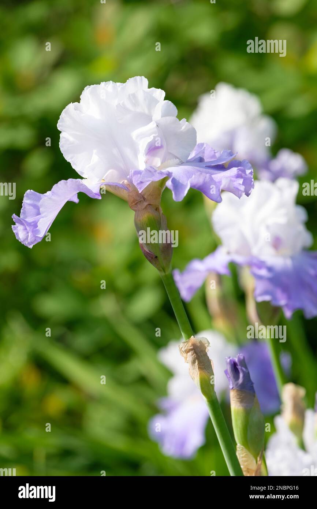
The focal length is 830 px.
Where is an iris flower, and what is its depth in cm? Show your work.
Position in the image: (128, 153)
Opposite edges: (26, 192), (246, 162)
Size in pixels = √((246 - 26)² + (192 - 162)²) = 222 px
True size ≈ 11.9 cm
Distance = focal length × true size / size in pixels = 830 × 11.9 / 222 = 44.5 cm
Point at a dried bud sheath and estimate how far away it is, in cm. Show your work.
Position in the image: (199, 364)
Opposite edges: (190, 337), (210, 397)
Size in pixels = √((210 - 190)² + (397 - 337)²) = 63 px
True size ≈ 3.4 cm
Distance = focal length × true size / size in pixels = 830 × 3.4 / 63 = 44.8 cm
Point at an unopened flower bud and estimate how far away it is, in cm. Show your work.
Position in the image: (245, 417)
Opposite edges: (237, 356), (254, 475)
Size in pixels = √((254 - 237)² + (475 - 356)²) = 120 px
True size ≈ 6.7 cm
Distance = focal length × true size / size in pixels = 830 × 6.7 / 120 = 46.3 cm
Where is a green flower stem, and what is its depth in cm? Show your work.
Position in the image: (211, 402)
Opposite edges: (166, 274), (237, 474)
Size in pixels = √((237 - 166)² + (474 - 274)²) = 212 px
True size ≈ 11.1 cm
Distance = focal length × true size / size in pixels = 830 × 11.1 / 212 = 43.5 cm
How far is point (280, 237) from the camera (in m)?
0.62
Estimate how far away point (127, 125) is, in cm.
45.1
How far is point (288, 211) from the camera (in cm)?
60.9
